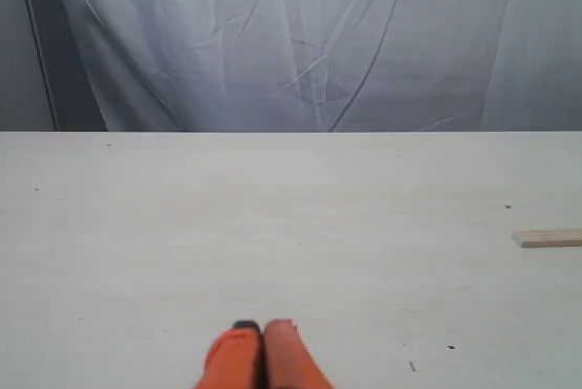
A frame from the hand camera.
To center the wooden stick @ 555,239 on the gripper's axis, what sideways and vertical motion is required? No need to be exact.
Right by 26 cm, down by 11 cm
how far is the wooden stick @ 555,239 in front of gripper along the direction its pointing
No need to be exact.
33 cm
